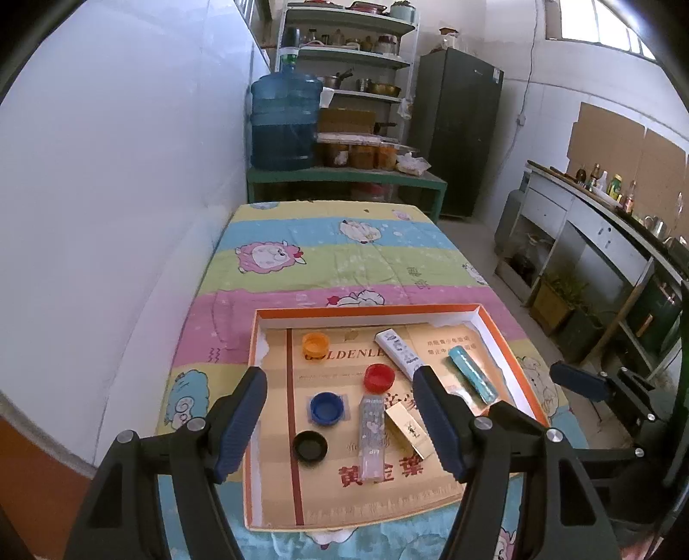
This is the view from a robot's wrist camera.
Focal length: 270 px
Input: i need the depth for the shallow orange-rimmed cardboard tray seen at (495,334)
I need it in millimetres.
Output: Maybe 301 millimetres.
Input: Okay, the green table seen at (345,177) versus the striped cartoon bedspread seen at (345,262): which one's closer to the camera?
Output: Pretty sure it's the striped cartoon bedspread.
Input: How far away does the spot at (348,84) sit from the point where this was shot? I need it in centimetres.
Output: I'd say 160.3 centimetres.
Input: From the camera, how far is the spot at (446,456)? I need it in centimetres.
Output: It's 7.1 centimetres away.
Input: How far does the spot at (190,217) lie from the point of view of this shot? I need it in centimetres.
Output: It's about 34.3 centimetres away.
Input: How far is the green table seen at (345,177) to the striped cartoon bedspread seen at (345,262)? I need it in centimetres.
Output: That's roughly 62.6 centimetres.
